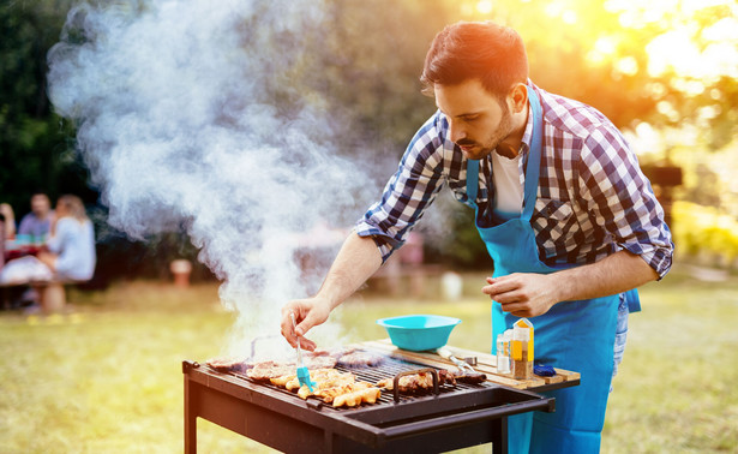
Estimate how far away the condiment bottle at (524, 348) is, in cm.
216.8
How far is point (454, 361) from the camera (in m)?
2.420
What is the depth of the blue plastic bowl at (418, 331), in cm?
264.1
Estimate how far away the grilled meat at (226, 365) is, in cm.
238.5
